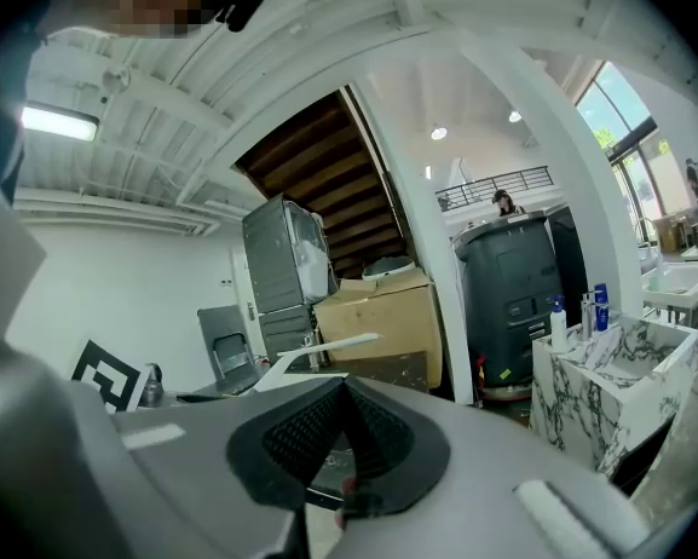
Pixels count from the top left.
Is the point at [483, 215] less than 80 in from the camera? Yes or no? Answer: No.
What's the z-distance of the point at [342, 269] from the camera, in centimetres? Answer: About 295.0 cm.
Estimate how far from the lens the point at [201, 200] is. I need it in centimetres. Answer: About 181.3 cm.
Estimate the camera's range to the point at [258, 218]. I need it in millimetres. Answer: About 1305 mm.
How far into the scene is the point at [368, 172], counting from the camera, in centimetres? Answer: About 180.4 cm.
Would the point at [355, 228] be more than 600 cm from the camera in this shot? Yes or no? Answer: No.
